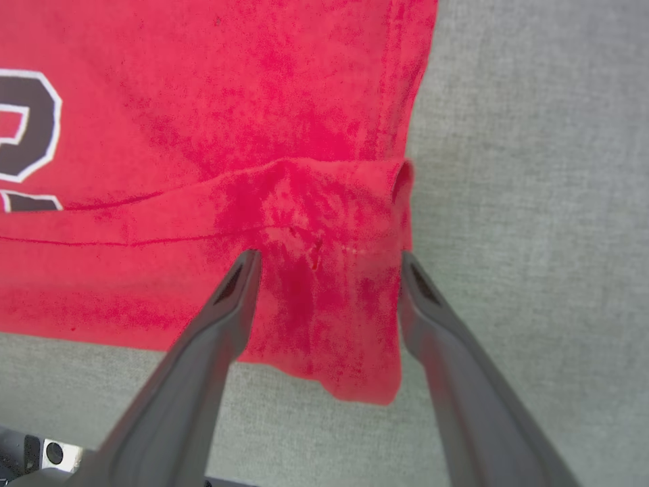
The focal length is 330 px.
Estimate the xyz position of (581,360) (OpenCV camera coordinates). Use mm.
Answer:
(100, 46, 128)

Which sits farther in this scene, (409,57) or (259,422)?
(259,422)

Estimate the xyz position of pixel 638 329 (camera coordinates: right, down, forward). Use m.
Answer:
(0.122, 0.033, 0.125)

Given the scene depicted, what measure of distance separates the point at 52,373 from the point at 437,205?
188 millimetres

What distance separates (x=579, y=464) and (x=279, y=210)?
0.162m

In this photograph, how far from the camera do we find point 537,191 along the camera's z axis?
4.77 inches

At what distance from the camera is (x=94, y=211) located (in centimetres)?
13.1

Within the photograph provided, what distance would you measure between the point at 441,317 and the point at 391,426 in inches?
3.30

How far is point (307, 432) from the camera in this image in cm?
14.3

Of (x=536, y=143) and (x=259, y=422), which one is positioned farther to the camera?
(x=259, y=422)

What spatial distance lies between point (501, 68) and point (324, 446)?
0.167m

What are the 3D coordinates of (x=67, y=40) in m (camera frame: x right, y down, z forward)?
(-0.102, -0.080, 0.123)

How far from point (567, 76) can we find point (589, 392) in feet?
0.400

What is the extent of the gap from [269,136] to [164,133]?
42 millimetres

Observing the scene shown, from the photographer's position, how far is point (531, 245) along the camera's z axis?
12.3 centimetres

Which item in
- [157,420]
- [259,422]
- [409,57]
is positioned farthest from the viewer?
[259,422]

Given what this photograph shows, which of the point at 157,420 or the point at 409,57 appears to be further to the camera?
the point at 409,57

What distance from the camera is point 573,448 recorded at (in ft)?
0.438

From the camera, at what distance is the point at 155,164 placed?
5.08 inches

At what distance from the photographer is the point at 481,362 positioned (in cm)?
6.9

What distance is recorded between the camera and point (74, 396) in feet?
0.498

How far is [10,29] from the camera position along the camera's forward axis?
0.122 metres

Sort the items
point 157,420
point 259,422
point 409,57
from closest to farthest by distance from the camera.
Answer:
point 157,420 → point 409,57 → point 259,422
